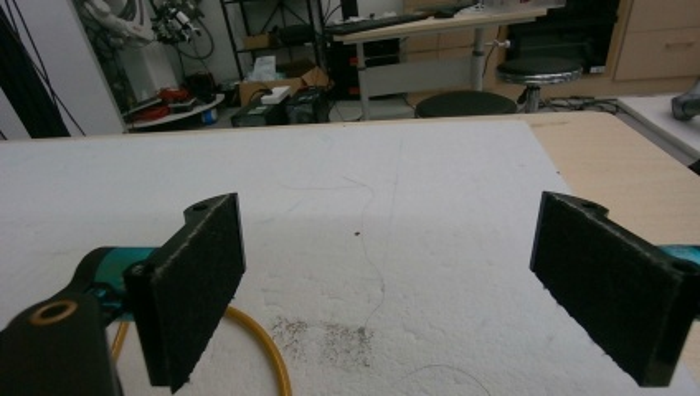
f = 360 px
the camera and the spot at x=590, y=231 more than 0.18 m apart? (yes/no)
No
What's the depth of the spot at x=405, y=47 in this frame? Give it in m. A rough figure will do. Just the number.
2.50
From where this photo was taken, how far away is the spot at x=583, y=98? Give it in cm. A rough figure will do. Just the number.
239
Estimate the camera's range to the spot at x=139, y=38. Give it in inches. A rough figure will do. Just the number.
98
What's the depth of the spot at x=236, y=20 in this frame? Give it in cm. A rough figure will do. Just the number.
311
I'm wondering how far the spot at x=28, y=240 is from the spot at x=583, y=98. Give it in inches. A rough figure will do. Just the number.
113
